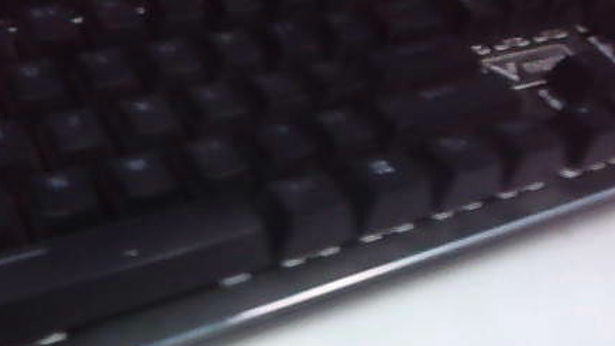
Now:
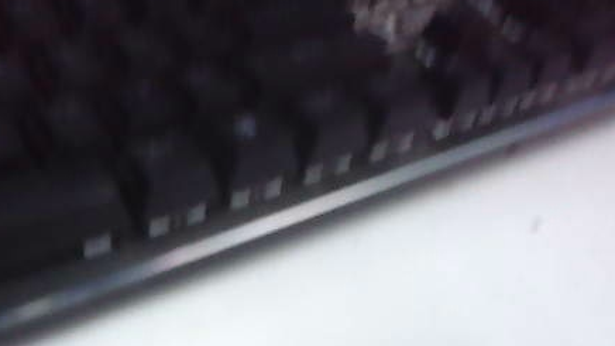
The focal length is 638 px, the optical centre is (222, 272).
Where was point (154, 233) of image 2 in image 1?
[290, 265]
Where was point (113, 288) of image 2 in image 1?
[250, 320]
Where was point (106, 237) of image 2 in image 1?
[245, 269]
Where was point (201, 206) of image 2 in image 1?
[336, 241]
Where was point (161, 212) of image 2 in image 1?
[298, 246]
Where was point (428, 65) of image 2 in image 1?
[558, 108]
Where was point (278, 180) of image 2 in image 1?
[412, 217]
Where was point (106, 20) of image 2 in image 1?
[243, 62]
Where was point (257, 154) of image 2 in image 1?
[394, 193]
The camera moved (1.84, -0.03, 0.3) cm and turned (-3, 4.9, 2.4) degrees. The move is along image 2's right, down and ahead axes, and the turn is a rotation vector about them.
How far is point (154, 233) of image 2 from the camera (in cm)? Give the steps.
In image 1: (290, 265)
Lens distortion: small
With the camera's turn undone = (290, 265) rotated by (3, -4.9, -2.4) degrees = (234, 230)
Shift in x = 234 − 154 = 80 px
Pixels from centre = 234 − 222 = 12 px
Depth = (focal length × move right − pixels from centre × move ahead) ÷ shift = (638 × 1.84 − 12 × 0.3) ÷ 80 = (1173.92 − 3.6) ÷ 80 = 1170.32 ÷ 80 = 14.6 cm
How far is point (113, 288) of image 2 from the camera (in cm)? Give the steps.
In image 1: (250, 320)
Lens distortion: small
With the camera's turn undone = (250, 320) rotated by (3, -4.9, -2.4) degrees = (197, 286)
Shift in x = 197 − 113 = 84 px
Pixels from centre = 197 − 222 = -25 px
Depth = (focal length × move right − pixels from centre × move ahead) ÷ shift = (638 × 1.84 − (-25) × 0.3) ÷ 84 = (1173.92 − (-7.5)) ÷ 84 = 1181.42 ÷ 84 = 14.1 cm
